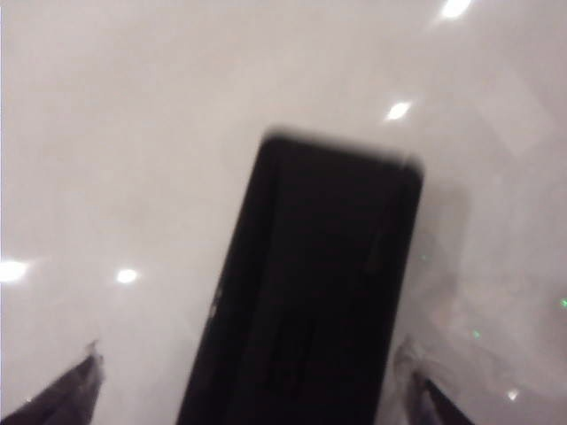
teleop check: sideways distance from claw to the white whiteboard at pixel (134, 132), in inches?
2.2 in left

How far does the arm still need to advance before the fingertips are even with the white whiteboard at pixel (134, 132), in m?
0.096 m

